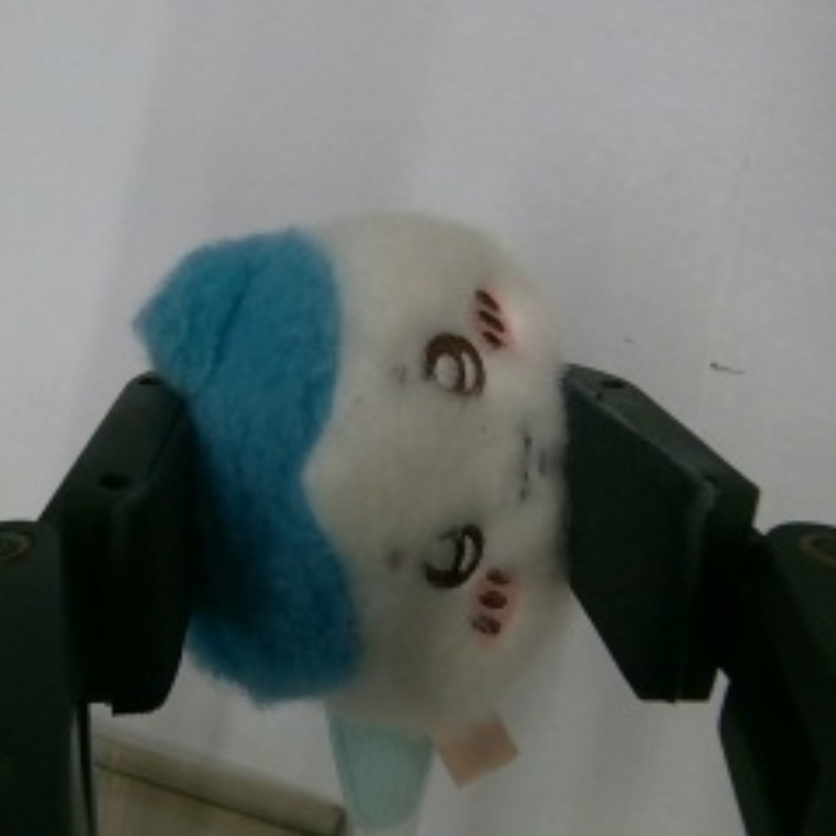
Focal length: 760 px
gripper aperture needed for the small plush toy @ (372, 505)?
approximately 1.5 inches
